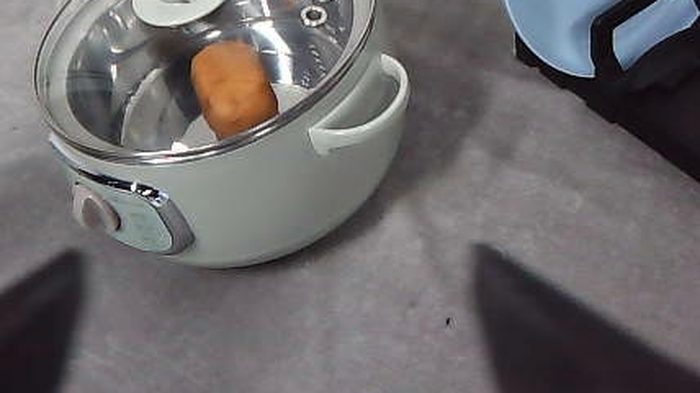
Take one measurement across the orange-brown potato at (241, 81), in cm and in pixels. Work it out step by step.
Physical size ≈ 5.0 cm
Edge pixels: (199, 99), (265, 72)
Size in pixels = sqrt((265 - 199)^2 + (99 - 72)^2) = 71 px
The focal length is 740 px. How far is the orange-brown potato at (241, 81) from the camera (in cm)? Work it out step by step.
Distance from the camera = focal length * physical size / size in pixels = 740 * 5.0 / 71 = 52.1 cm
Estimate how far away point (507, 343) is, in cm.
10.6
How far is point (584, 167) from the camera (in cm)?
50.7
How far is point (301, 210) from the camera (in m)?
0.46
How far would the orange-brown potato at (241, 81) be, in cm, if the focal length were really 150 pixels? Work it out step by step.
Distance from the camera = focal length * physical size / size in pixels = 150 * 5.0 / 71 = 10.6 cm
